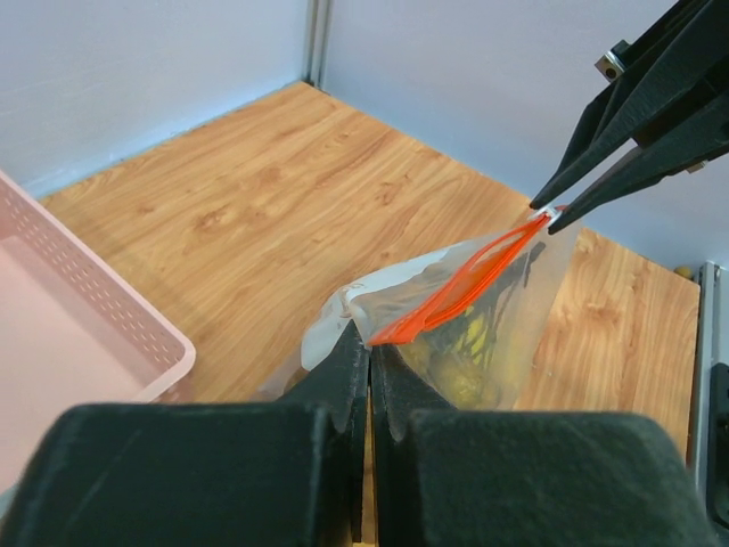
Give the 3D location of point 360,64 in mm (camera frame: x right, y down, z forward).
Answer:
(-19, -374, 778)

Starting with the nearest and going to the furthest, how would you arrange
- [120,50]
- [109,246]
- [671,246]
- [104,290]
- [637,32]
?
[104,290]
[109,246]
[120,50]
[637,32]
[671,246]

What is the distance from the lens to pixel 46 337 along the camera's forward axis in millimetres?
380

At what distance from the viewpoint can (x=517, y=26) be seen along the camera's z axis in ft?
2.035

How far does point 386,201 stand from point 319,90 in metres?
0.303

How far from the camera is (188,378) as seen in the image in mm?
344

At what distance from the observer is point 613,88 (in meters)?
0.230

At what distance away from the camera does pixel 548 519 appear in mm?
29

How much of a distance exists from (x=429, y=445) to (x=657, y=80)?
0.214 m

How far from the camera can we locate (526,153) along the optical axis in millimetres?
716

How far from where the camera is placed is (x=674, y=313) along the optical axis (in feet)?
1.872

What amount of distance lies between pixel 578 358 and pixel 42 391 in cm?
51.0

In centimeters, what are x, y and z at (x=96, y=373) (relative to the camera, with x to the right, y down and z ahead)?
(-23.1, 8.0, 37.0)

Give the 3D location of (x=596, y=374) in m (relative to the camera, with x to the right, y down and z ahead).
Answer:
(0.244, 0.105, 0.479)

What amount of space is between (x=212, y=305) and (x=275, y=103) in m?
0.419

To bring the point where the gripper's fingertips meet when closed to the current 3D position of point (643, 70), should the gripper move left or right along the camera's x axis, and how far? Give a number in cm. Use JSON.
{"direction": "right", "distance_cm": 13.3}

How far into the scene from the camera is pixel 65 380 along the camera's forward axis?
0.360 meters

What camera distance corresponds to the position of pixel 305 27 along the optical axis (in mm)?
759

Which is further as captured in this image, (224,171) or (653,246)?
(653,246)

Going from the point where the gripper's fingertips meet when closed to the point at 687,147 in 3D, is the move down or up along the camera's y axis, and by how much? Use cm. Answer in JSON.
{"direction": "up", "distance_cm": 7.4}

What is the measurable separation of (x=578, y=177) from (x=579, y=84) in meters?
0.506

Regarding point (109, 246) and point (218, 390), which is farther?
point (109, 246)

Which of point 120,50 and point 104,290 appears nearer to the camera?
point 104,290

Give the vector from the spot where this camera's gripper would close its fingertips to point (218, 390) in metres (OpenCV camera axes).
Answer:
(-0.132, 0.079, 0.235)

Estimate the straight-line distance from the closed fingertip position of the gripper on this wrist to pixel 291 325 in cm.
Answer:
30.6

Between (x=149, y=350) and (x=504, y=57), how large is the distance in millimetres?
611

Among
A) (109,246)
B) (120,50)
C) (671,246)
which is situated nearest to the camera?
(109,246)
